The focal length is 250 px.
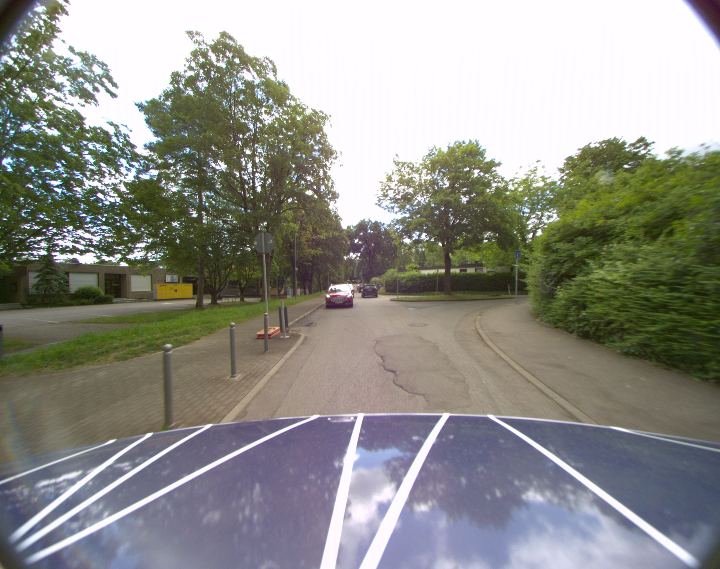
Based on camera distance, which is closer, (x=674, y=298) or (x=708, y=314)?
(x=708, y=314)

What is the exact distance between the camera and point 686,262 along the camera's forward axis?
362 cm

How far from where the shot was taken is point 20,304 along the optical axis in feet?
73.8

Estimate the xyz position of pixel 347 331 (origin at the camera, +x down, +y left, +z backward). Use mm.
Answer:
(1570, 503, -8930)

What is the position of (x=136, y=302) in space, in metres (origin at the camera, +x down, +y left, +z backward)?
(1.79, 25.87, -29.04)

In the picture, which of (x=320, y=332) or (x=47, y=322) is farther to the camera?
(x=47, y=322)

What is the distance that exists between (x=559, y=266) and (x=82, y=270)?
39.5 m

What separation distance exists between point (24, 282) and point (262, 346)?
108 feet

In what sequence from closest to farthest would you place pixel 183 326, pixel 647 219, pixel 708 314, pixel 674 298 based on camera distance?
1. pixel 708 314
2. pixel 674 298
3. pixel 647 219
4. pixel 183 326

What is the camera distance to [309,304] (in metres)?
20.3

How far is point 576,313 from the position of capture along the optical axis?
5911 mm

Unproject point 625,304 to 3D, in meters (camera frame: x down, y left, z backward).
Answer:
(0.29, -4.64, -4.44)

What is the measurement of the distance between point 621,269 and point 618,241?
100cm

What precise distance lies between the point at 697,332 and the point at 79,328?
72.6 ft

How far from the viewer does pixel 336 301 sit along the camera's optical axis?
54.0ft

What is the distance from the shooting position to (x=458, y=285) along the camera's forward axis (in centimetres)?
3073

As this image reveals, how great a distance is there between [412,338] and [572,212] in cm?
686

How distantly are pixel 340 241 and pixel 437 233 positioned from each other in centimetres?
1907

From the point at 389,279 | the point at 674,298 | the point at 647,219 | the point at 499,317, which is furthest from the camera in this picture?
the point at 389,279

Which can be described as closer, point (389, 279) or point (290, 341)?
point (290, 341)

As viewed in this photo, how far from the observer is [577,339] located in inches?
228

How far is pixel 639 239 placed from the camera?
16.9ft

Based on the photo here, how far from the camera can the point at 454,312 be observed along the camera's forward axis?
1419 cm
